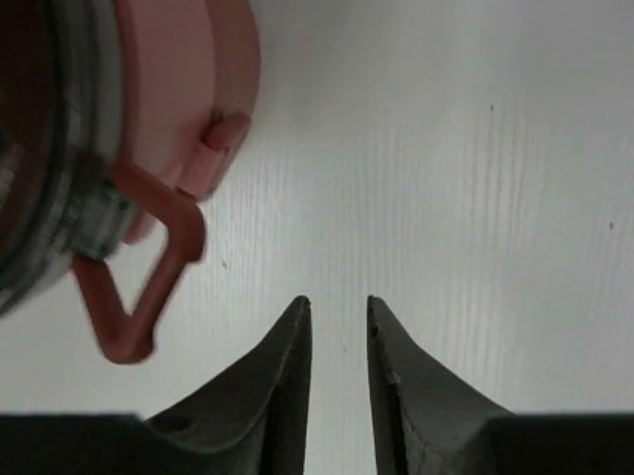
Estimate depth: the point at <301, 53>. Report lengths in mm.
290 millimeters
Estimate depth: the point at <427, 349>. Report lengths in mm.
328 millimeters
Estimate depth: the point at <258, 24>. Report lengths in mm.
289 millimeters
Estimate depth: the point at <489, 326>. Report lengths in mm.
320 millimeters
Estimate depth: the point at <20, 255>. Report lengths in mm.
136 millimeters
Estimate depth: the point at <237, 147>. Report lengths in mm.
226 millimeters
